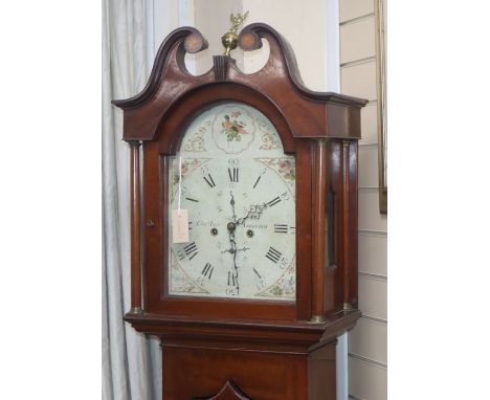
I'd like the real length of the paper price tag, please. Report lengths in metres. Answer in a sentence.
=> Taking its longest dimension, the paper price tag measures about 0.08 metres.
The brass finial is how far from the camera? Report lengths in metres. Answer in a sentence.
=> Seen from the camera, the brass finial lies at a depth of 2.44 metres.
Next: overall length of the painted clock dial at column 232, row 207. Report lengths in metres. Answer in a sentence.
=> Measured end to end, the painted clock dial at column 232, row 207 is approximately 0.46 metres.
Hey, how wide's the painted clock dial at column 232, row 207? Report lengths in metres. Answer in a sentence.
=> The painted clock dial at column 232, row 207 is approximately 0.29 metres in width.
